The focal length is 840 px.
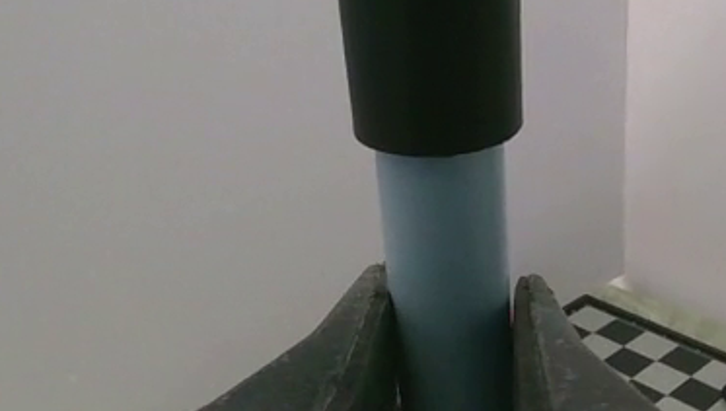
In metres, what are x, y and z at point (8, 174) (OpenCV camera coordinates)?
(-0.188, -0.017, 0.489)

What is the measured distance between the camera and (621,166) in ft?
2.81

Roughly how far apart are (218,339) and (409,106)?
51.1cm

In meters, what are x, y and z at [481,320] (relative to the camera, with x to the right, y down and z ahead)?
(0.017, 0.016, 0.119)

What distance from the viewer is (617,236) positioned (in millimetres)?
883

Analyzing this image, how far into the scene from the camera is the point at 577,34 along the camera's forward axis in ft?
2.50

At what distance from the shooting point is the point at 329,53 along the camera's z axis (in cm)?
60.1

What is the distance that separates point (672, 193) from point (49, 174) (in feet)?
1.93

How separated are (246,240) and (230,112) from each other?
0.292ft

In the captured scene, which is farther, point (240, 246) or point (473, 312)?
point (240, 246)

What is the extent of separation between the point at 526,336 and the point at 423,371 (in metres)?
0.02

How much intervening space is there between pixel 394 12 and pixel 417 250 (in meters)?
0.03

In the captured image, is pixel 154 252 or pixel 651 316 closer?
pixel 154 252

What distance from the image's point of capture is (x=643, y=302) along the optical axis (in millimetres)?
841

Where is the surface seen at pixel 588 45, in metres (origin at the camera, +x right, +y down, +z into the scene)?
(0.216, -0.152, 0.777)

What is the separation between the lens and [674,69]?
0.78 m

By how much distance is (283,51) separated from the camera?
57.9 cm

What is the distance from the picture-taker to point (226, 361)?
601 millimetres

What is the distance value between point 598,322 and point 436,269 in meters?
0.70

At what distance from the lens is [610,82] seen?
0.81 metres

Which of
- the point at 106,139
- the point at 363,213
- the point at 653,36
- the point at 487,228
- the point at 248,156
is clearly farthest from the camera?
the point at 653,36

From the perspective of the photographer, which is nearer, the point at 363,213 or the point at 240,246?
the point at 240,246

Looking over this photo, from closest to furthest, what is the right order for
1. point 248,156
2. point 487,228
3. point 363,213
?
point 487,228
point 248,156
point 363,213
